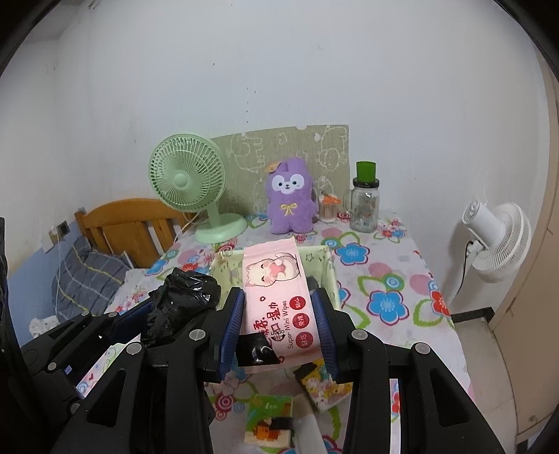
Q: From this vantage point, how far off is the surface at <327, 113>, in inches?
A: 21.3in.
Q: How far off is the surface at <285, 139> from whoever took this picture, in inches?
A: 23.8in.
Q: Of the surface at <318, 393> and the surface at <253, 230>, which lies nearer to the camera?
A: The surface at <318, 393>.
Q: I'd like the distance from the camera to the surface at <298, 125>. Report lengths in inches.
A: 22.6in.
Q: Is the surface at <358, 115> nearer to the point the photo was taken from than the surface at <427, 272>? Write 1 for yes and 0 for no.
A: 0
